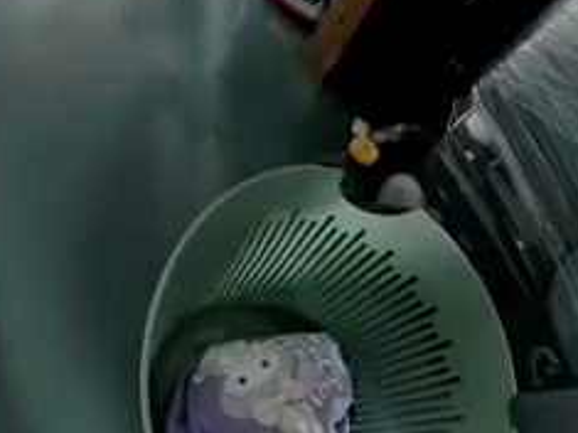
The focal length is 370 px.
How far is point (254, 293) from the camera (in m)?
0.512
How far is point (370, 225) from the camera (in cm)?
38.7
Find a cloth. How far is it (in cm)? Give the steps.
Pixel: (274, 392)
Edges: (170, 407), (351, 390)
Size in the image = √((351 − 170)² + (407 − 390)²) = 182 px
Real size ≈ 22.2 cm
Depth = focal length × real size ÷ size in the image = 370 × 22.2 ÷ 182 = 45.1 cm
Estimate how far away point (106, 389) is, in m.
0.437
